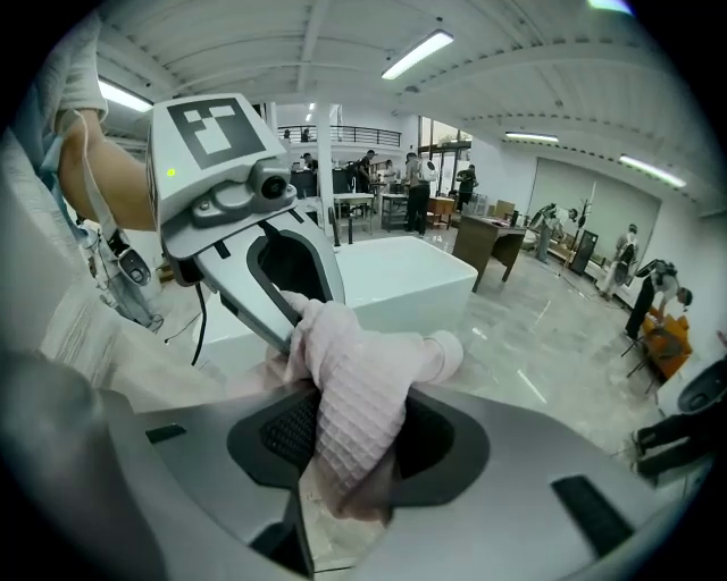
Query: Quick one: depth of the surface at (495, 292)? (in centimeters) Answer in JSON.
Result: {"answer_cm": 172.2}
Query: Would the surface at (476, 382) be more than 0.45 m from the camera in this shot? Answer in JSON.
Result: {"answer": true}
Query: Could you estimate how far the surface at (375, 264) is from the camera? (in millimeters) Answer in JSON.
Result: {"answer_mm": 1009}
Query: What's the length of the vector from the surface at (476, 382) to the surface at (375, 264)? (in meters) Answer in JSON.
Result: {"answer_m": 1.014}
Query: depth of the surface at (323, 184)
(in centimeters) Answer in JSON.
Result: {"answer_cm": 269.6}
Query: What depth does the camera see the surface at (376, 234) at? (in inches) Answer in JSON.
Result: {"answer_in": 130.2}
